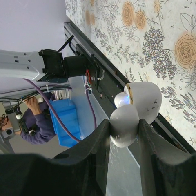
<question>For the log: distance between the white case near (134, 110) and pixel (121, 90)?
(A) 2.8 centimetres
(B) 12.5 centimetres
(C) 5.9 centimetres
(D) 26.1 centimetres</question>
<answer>(D)</answer>
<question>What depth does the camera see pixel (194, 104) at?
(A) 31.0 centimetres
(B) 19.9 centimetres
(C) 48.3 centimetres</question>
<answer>(B)</answer>
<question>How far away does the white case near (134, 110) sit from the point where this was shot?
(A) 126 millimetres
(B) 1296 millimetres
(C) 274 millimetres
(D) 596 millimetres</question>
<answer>(A)</answer>
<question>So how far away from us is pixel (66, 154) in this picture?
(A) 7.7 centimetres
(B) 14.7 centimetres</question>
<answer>(A)</answer>
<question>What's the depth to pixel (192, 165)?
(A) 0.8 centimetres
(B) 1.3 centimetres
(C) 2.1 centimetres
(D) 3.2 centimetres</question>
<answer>(D)</answer>
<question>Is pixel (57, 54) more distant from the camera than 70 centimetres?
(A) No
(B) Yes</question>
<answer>(A)</answer>
